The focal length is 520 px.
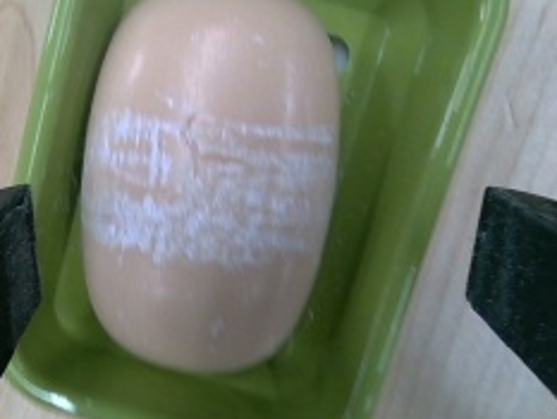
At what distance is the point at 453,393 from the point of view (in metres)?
0.16

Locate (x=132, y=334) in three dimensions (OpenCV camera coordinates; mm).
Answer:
(-33, 28, 112)

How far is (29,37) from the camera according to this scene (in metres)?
0.13

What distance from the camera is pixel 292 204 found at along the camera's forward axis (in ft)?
0.35

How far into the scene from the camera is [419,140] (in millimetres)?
118

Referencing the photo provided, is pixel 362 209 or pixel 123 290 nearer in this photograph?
pixel 123 290

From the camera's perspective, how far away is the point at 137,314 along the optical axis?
11.0 centimetres

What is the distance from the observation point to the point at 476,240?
0.11 m

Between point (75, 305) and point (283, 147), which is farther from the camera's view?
point (75, 305)

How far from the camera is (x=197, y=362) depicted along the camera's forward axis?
0.11 metres

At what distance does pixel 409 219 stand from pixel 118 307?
65mm

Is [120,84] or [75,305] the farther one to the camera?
[75,305]

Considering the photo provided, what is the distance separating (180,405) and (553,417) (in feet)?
0.36

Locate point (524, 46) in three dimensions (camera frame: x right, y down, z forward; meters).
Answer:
(0.063, -0.042, 0.144)

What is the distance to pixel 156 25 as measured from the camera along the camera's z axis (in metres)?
0.10

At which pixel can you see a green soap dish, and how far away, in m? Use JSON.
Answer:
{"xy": [433, 61], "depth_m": 0.120}

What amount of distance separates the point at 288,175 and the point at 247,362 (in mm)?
43

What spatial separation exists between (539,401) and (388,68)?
0.10 metres
